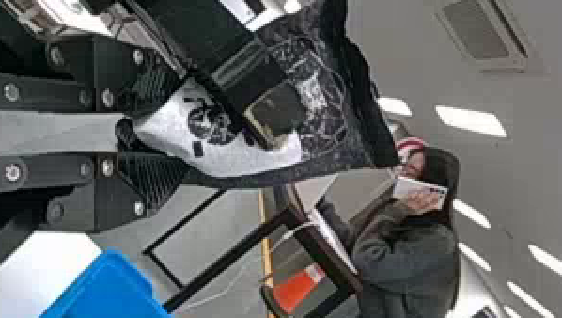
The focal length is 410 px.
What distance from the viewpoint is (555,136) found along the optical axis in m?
3.049

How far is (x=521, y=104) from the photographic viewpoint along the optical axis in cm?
315.9

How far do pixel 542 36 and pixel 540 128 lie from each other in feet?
3.392

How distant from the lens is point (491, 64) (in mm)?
3113

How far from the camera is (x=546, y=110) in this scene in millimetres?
2899

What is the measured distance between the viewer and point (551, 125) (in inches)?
117.16

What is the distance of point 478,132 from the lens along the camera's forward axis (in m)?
4.201

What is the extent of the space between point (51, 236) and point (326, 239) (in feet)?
2.708

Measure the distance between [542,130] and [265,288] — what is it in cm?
263.8

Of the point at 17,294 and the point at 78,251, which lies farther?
the point at 78,251

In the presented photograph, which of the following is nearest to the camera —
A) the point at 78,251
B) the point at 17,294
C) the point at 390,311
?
the point at 17,294

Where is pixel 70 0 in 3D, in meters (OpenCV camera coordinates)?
(-0.801, -0.606, 1.587)

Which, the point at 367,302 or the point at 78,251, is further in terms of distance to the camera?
the point at 367,302

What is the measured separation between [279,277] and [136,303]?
3.272m

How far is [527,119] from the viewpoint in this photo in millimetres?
3232

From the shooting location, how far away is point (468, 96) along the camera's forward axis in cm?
383.8

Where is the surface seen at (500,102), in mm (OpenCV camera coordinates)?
(1931, -494, 3399)

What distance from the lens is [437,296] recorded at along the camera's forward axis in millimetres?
1303

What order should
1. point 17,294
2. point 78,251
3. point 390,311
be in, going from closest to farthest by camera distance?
point 17,294 < point 78,251 < point 390,311

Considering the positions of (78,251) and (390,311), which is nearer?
(78,251)

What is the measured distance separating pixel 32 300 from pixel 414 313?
1143 millimetres

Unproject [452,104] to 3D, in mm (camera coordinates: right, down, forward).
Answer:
(1882, -599, 4312)

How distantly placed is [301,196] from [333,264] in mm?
247
